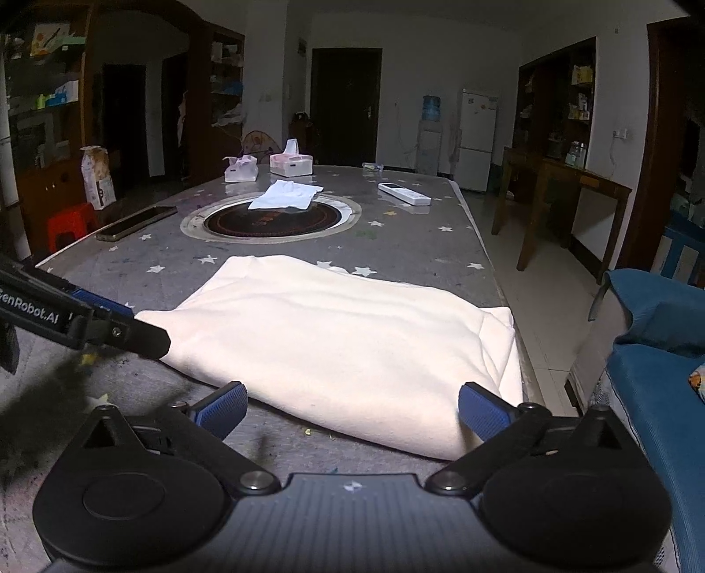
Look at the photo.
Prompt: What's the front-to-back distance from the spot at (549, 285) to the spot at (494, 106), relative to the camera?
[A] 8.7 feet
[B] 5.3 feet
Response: B

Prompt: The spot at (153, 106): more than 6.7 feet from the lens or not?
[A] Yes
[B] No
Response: A

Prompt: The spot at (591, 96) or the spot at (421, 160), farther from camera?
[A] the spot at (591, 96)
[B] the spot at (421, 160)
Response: B

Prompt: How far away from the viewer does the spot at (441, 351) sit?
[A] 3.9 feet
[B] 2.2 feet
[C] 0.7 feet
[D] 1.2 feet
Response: C

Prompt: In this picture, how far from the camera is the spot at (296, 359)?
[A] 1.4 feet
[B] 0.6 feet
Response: B

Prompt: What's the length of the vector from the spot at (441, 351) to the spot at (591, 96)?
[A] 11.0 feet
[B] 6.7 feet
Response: A

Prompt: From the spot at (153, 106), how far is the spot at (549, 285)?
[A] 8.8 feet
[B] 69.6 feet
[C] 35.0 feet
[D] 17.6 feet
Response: D

